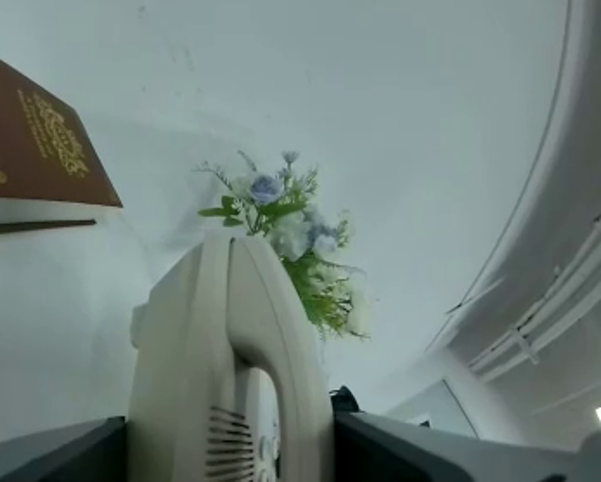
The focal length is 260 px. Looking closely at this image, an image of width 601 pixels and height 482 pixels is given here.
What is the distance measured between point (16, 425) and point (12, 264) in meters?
0.116

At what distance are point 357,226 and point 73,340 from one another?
2.071 ft

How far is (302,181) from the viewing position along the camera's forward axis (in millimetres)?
405

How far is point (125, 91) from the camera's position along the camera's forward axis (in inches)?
10.88

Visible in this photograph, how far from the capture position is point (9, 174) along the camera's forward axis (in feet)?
0.321

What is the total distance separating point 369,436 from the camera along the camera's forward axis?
3.15 inches

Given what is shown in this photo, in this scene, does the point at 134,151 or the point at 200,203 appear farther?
the point at 200,203

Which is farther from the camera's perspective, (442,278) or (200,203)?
(442,278)

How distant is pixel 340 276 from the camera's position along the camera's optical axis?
16.71 inches

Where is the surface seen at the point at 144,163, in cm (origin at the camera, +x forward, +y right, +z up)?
(34.4, -22.4, 12.4)

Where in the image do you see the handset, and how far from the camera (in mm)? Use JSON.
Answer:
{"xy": [298, 439], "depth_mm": 80}

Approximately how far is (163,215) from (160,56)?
24.5 cm

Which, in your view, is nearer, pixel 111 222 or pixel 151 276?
pixel 111 222

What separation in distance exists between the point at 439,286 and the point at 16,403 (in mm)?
1490

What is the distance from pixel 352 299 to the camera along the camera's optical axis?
0.395 metres

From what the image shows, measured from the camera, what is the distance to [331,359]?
1.289 m

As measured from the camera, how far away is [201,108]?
0.346 meters

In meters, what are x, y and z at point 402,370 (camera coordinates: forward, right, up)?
(2.545, 1.117, -1.285)
